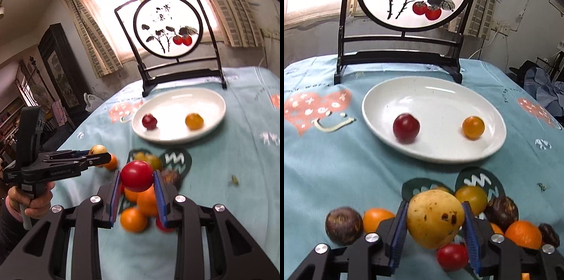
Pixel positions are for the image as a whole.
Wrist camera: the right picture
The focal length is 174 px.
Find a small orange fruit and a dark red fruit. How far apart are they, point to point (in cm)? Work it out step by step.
Small orange fruit: at (473, 127), depth ≈ 27.3 cm
Dark red fruit: at (406, 127), depth ≈ 22.9 cm
Offset across the image ≈ 10.1 cm
Depth offset = 27.3 - 22.9 = 4.4 cm
Total distance = √(offset across the image² + depth offset²) = √(10.1² + 4.4²) = 11.0 cm
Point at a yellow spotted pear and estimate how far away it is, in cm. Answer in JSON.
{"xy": [436, 218], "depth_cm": 9.6}
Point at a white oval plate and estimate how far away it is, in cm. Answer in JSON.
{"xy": [434, 95], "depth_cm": 37.0}
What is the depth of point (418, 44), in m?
0.93
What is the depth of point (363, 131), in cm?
25.6
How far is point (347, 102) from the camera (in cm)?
29.6
